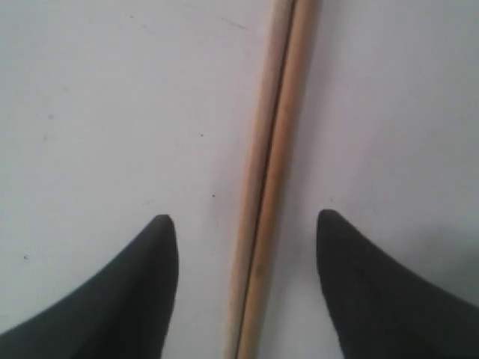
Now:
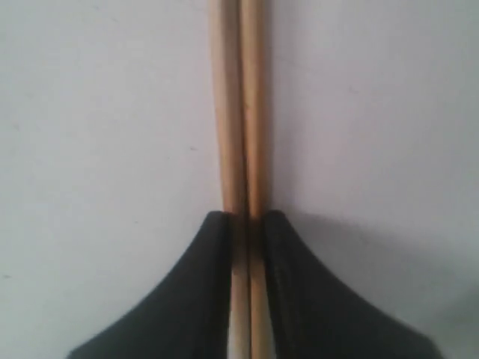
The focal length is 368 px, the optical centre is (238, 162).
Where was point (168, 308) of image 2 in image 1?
on the gripper
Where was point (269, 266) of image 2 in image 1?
on the gripper
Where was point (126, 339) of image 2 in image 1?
on the gripper
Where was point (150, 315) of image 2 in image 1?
on the gripper
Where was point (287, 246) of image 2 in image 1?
on the gripper
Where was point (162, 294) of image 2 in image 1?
on the gripper
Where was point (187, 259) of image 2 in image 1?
on the gripper
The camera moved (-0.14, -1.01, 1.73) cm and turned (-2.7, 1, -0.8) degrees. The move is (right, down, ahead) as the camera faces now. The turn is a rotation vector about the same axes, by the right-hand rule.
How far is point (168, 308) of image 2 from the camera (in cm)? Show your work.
In image 1: it moves with the camera, so can't triangulate
Estimated depth ~ 7.8 cm
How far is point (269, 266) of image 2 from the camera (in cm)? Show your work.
In image 1: it moves with the camera, so can't triangulate
Estimated depth ~ 9.2 cm
